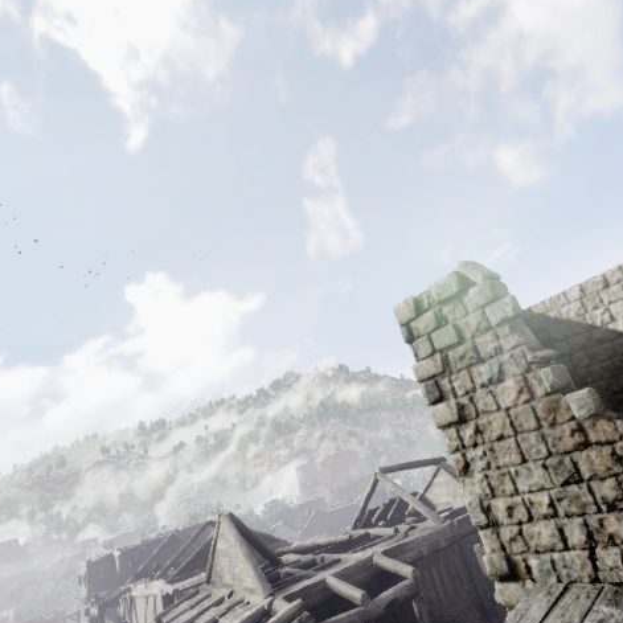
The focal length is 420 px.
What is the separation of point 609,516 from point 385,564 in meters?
13.5

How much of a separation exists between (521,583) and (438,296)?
4.68 meters

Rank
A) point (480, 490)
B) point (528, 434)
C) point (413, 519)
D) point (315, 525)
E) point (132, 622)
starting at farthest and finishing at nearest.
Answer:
1. point (315, 525)
2. point (132, 622)
3. point (413, 519)
4. point (480, 490)
5. point (528, 434)

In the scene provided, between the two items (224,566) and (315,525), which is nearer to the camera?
(224,566)

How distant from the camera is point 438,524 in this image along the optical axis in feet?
67.2

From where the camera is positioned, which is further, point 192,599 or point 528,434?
point 192,599

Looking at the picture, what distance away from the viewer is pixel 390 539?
21.0 m

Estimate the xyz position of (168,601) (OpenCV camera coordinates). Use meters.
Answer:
(-8.73, 18.02, 27.30)

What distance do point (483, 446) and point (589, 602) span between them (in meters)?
2.32

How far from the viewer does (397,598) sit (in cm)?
1500

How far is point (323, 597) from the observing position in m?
16.1

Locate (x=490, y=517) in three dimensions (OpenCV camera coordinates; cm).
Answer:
(294, 338, 679)

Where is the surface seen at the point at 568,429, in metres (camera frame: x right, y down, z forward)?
(3.76, 1.72, 5.96)

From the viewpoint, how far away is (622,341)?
32.7 ft

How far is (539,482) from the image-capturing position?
6.23 metres

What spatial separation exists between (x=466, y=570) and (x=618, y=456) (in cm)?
1712

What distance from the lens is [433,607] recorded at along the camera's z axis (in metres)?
17.7

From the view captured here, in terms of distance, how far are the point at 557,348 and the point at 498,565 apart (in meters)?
6.57

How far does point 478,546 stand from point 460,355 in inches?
573

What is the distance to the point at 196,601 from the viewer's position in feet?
66.5

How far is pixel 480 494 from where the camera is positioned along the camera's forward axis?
22.7 ft

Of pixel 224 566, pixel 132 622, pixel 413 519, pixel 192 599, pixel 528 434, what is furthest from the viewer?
pixel 132 622

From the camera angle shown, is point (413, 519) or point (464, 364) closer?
point (464, 364)
